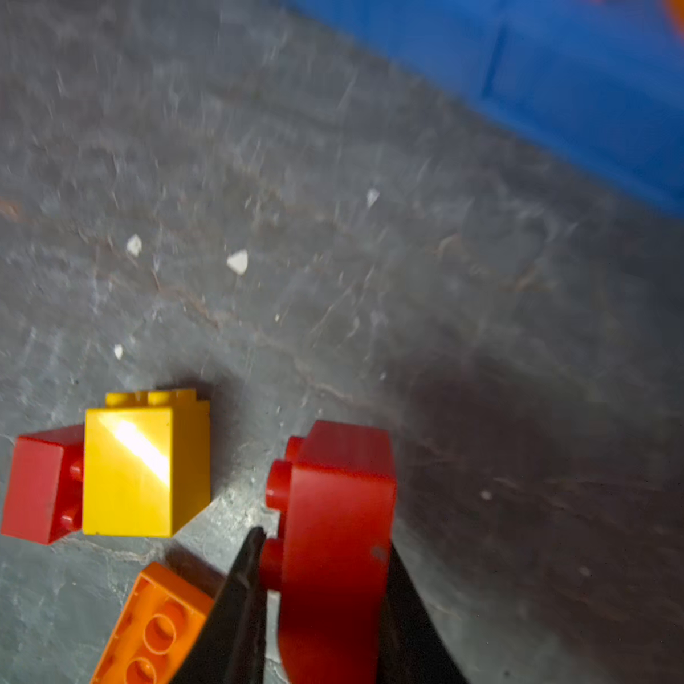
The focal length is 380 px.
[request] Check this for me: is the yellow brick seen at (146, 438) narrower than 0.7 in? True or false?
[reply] False
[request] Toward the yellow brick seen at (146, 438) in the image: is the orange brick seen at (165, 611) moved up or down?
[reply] Up
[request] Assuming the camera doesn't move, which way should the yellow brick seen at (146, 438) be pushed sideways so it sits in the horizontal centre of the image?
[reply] Right
